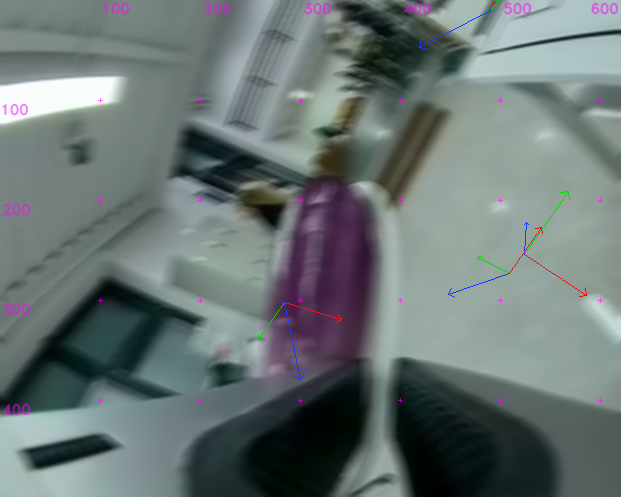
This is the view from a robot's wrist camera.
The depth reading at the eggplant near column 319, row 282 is 12.0 cm.
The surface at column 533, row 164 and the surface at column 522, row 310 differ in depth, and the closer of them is the surface at column 522, row 310.
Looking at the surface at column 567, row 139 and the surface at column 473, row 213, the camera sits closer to the surface at column 567, row 139.
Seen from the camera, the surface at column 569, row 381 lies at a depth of 64.3 cm.
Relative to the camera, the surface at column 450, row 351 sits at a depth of 131.0 cm.
